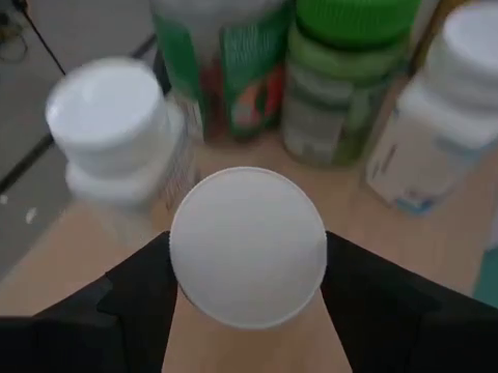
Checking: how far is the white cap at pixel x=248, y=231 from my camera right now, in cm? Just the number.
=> 9.4
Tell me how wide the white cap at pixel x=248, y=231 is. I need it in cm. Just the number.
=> 4.3
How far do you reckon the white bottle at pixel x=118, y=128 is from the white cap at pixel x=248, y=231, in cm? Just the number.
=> 5.2
